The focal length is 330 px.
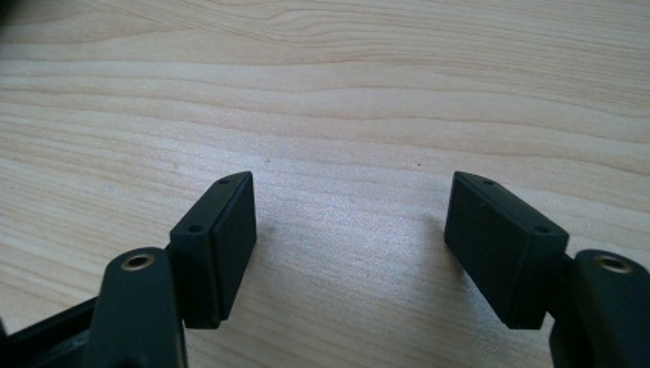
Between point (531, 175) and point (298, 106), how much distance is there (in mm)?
90

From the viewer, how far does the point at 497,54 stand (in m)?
0.15

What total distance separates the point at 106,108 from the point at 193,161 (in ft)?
0.15

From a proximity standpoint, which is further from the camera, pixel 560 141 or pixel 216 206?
pixel 560 141

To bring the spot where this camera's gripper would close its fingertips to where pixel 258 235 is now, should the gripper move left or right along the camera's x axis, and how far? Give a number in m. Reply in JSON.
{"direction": "left", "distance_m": 0.030}

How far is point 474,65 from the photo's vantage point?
14.3cm

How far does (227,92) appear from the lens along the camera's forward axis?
0.445 ft

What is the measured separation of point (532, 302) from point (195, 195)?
10.0 centimetres

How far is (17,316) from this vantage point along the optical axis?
9.5 centimetres

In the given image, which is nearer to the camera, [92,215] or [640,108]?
[92,215]

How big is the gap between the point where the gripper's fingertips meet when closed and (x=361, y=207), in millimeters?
4

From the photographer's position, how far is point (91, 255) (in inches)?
4.09

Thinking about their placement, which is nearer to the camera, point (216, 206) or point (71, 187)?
point (216, 206)

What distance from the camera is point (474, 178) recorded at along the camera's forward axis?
8.9cm

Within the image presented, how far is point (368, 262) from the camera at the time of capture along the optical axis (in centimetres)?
10.3

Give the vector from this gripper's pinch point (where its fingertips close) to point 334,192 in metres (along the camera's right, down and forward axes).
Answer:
(-0.005, -0.006, 0.002)

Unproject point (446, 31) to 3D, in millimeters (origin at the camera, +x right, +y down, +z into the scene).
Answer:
(57, -71, 154)

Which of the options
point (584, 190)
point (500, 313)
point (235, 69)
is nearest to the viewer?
point (500, 313)

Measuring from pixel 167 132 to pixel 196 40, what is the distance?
0.171 ft

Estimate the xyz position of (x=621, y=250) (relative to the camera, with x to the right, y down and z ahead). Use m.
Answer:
(0.095, 0.021, 0.105)

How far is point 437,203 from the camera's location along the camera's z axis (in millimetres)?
113

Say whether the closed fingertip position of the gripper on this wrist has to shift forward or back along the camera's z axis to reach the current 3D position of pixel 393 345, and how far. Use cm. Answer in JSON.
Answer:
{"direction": "back", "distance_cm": 2.0}

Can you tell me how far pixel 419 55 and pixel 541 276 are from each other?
11.0cm

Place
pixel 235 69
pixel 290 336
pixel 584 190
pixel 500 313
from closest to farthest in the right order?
pixel 500 313, pixel 290 336, pixel 584 190, pixel 235 69

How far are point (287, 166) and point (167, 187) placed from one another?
0.138 ft

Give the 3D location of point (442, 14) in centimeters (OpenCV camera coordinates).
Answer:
(5.7, -8.2, 15.9)

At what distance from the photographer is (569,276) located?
2.38 inches
